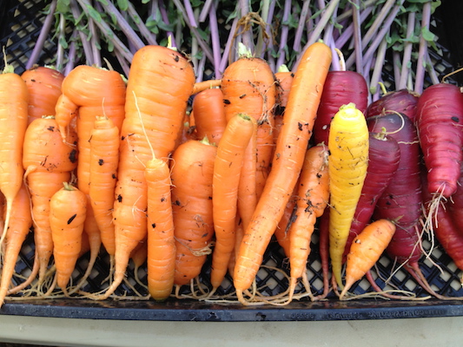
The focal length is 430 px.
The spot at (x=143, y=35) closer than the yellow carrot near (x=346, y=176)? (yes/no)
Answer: no
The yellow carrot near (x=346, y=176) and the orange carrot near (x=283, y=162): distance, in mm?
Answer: 49 mm
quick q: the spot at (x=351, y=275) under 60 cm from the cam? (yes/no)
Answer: yes
